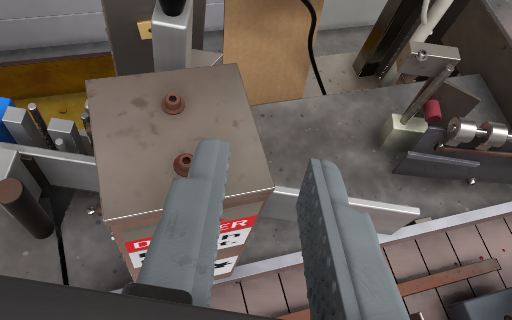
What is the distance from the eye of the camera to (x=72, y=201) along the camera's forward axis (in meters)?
0.422

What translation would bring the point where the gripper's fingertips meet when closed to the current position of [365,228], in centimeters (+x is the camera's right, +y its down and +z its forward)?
(2.6, 1.3, -3.7)

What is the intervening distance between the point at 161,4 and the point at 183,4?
0.45 inches

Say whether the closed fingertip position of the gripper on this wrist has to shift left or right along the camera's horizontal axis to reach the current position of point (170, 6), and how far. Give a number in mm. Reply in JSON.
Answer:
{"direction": "left", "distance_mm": 48}

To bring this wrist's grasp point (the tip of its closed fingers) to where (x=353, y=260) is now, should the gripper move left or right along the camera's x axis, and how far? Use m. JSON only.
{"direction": "right", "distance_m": 0.020}

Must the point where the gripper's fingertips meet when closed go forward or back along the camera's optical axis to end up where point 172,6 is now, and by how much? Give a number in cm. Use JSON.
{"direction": "forward", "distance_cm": 7.9}

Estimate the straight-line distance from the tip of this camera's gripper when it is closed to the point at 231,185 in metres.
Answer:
0.053

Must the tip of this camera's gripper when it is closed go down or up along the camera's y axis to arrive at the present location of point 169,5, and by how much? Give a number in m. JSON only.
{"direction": "up", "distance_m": 0.086}

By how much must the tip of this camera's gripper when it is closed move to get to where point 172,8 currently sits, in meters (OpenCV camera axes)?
(-0.047, -0.085, 0.081)

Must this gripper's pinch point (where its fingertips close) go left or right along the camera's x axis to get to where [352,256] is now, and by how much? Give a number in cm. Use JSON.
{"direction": "right", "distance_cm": 2.0}

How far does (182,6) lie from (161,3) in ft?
0.036

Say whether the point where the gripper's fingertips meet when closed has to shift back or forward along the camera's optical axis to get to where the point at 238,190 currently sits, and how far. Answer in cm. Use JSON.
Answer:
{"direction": "forward", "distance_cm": 5.0}

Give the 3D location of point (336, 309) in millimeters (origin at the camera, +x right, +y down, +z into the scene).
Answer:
(17, 32, 93)

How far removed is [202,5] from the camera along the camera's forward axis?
496 mm

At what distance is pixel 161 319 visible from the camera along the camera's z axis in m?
0.061

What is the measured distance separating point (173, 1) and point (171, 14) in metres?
0.011

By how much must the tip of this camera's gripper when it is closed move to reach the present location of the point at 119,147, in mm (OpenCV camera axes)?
(-66, -11, 50)

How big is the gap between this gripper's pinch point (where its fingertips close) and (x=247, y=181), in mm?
53

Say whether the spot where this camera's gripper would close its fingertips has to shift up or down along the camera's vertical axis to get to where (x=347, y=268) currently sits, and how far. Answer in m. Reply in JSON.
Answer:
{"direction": "down", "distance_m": 0.020}

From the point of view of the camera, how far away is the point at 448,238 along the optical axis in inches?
18.38
